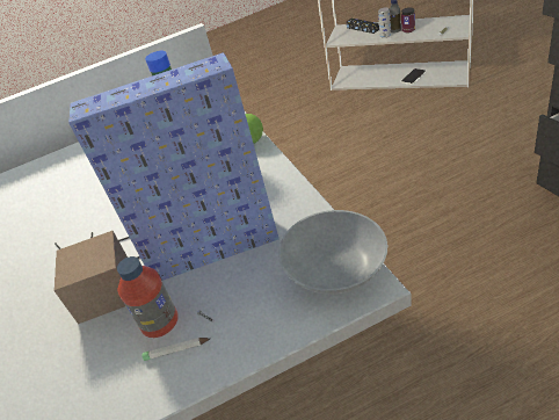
<question>Who's closer to the camera, the spot at 452,318 or the box at 89,276?
(A) the box at 89,276
(B) the spot at 452,318</question>
<answer>A</answer>
<question>Who's closer to the camera, the spot at 409,281 or the pencil at 174,348?
(A) the spot at 409,281
(B) the pencil at 174,348</question>
<answer>B</answer>
<question>Who's closer to the camera, the spot at 2,227 or the bottle at 146,298?
(A) the spot at 2,227
(B) the bottle at 146,298</question>
<answer>B</answer>
<question>Who's closer to the camera, the spot at 430,273 or the spot at 56,178?
(A) the spot at 56,178
(B) the spot at 430,273</question>
<answer>A</answer>
<question>Who's closer to the camera, the spot at 136,65 or the spot at 157,100?
(A) the spot at 136,65
(B) the spot at 157,100</question>
<answer>B</answer>
